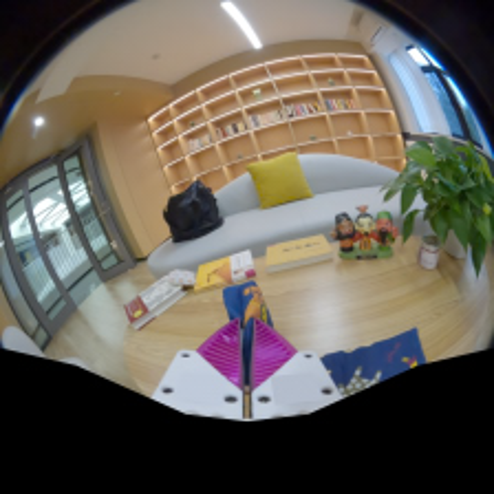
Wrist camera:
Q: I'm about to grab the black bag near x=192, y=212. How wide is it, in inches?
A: 14.0 in
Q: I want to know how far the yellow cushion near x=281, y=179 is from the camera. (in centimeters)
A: 133.8 cm
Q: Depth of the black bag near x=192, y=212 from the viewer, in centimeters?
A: 118.1 cm
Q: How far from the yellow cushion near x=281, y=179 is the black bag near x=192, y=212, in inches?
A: 26.4 in
